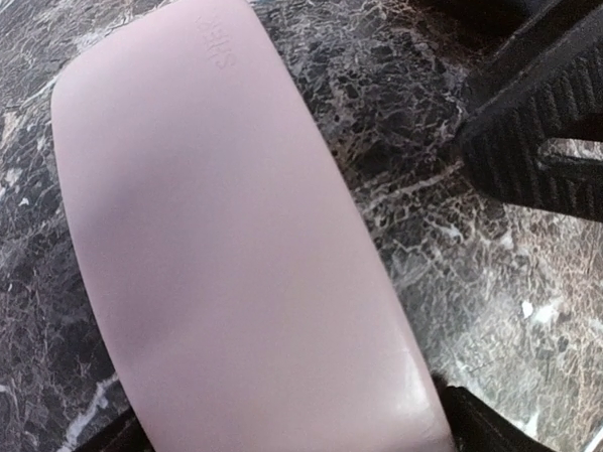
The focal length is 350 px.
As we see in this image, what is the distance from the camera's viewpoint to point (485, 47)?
0.115 m

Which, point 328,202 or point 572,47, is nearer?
point 572,47

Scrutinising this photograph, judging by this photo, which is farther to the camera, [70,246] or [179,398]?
[70,246]

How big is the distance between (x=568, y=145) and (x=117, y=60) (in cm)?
16.1

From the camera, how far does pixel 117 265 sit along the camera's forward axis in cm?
7.3

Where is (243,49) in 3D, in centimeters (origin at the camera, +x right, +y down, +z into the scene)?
(-1.5, -4.6, 8.1)

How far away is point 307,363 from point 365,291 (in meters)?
0.020

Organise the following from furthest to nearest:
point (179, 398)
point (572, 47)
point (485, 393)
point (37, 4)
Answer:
1. point (37, 4)
2. point (485, 393)
3. point (179, 398)
4. point (572, 47)

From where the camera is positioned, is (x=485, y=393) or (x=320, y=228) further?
(x=485, y=393)

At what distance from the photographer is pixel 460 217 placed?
0.341 ft

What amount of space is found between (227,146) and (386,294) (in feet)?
0.158

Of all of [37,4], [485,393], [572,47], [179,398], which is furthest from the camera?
[37,4]

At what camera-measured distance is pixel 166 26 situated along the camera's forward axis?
83mm

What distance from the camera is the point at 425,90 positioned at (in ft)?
0.366

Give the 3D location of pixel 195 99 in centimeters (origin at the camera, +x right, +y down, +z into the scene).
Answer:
(-2.6, -3.1, 7.8)

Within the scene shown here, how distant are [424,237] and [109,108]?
0.099 meters

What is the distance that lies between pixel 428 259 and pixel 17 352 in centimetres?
15.8

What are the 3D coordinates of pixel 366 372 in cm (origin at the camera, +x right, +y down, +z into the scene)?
(1.4, 3.1, 6.9)

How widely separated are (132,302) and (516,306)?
114 mm

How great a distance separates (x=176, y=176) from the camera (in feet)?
0.247

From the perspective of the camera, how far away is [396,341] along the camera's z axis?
70mm

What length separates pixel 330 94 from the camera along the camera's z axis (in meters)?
0.112

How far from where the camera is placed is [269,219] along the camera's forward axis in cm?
7.4
